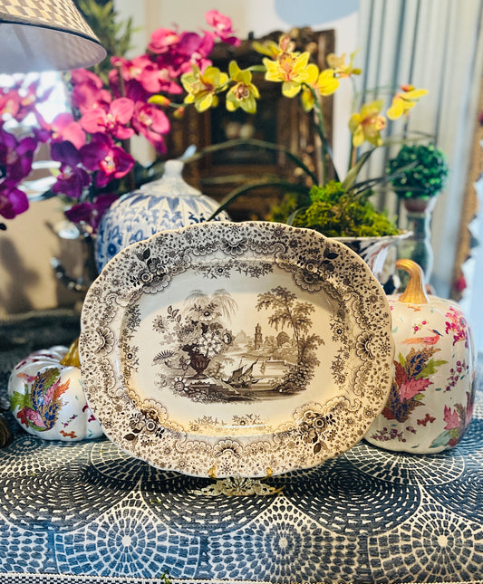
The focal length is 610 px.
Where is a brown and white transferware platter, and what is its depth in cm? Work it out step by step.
Pixel: (235, 349)
Edge pixels: (80, 352), (392, 347)
Span in the image = √((392 − 80)² + (352 − 347)²) = 312 px
True span ≈ 42.4 cm
Depth = focal length × true span / span in the image = 610 × 42.4 / 312 = 82.9 cm
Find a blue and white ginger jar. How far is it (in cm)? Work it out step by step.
Pixel: (151, 213)
Edge pixels: (95, 241), (198, 190)
Span in the image = √((198 − 95)² + (241 − 190)²) = 115 px
True span ≈ 18.8 cm
Depth = focal length × true span / span in the image = 610 × 18.8 / 115 = 99.7 cm
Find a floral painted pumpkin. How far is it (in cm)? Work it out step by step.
Pixel: (427, 372)
Edge pixels: (418, 265), (423, 452)
Span in the image = √((423 − 418)² + (452 − 265)²) = 187 px
True span ≈ 26.2 cm
Depth = focal length × true span / span in the image = 610 × 26.2 / 187 = 85.5 cm
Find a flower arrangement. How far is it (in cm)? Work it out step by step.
Pixel: (311, 89)
Edge pixels: (235, 62), (398, 230)
Span in the image = √((398 − 235)² + (230 − 62)²) = 234 px
True span ≈ 38.0 cm
Depth = focal length × true span / span in the image = 610 × 38.0 / 234 = 99.1 cm
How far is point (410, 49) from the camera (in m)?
1.366
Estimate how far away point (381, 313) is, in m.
0.795
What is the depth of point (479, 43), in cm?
130.3
